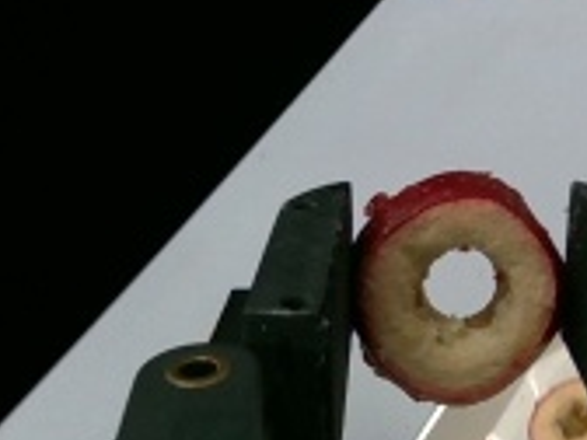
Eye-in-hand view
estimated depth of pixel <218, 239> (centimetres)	49
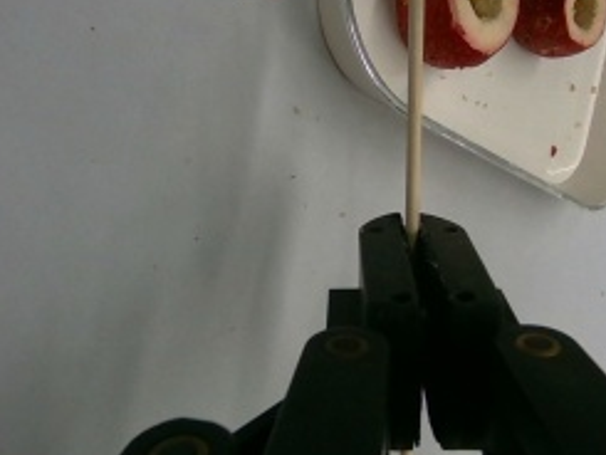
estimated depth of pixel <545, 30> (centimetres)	15
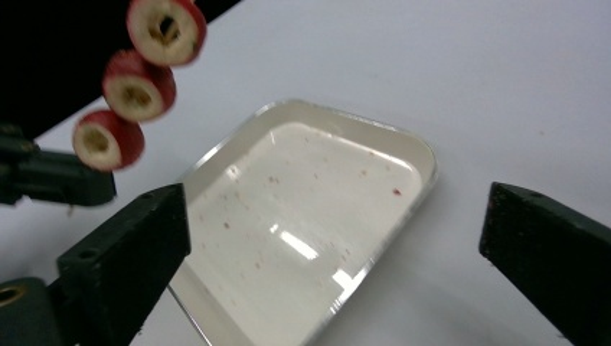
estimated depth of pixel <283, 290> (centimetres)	16
